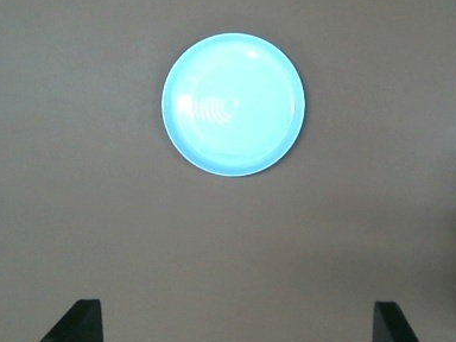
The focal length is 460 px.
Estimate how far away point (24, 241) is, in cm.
61.5
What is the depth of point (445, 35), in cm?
61.2
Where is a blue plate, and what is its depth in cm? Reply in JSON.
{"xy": [232, 94], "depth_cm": 60.9}
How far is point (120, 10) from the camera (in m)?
0.61
